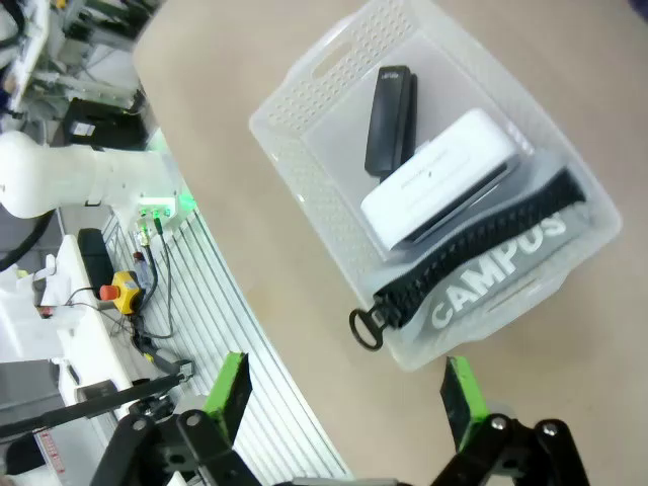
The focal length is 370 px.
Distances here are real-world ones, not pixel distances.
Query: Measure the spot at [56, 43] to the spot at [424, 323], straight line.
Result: 2112 millimeters.
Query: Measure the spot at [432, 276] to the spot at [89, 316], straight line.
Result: 875 millimeters.
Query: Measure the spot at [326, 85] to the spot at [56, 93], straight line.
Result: 2048 millimeters.
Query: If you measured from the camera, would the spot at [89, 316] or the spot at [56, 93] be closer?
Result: The spot at [89, 316].
